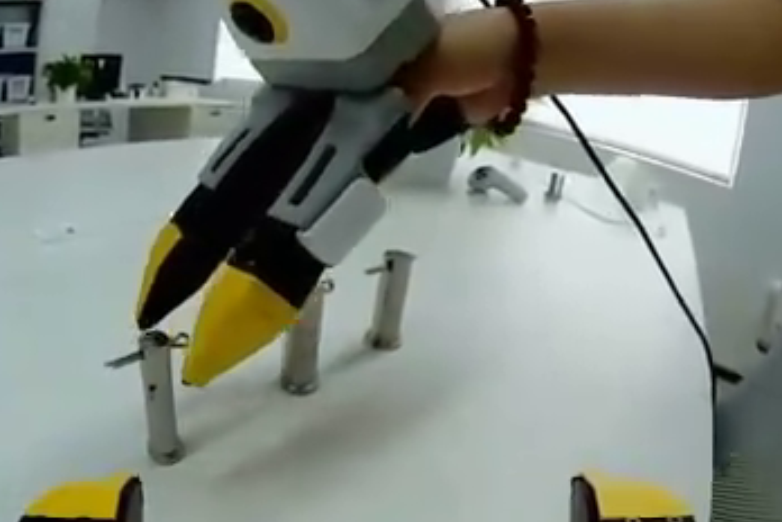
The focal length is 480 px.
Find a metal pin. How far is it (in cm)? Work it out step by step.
Position in the image: (385, 334)
Edges: (377, 347), (393, 251)
Size in the image = √((393 − 377)² + (347 − 251)²) = 97 px
Real size ≈ 6.7 cm
Depth = focal length × real size ÷ size in the image = 480 × 6.7 ÷ 97 = 33.2 cm
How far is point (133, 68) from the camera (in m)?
4.700
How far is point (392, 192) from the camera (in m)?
0.822
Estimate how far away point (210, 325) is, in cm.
17.5
